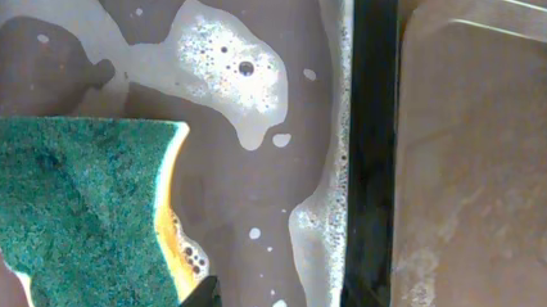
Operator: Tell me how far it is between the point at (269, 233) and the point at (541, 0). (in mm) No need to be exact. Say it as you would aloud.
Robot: two hundred twenty-four millimetres
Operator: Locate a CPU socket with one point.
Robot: not in the image
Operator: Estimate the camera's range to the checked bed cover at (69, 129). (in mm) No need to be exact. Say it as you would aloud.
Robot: can't see any checked bed cover
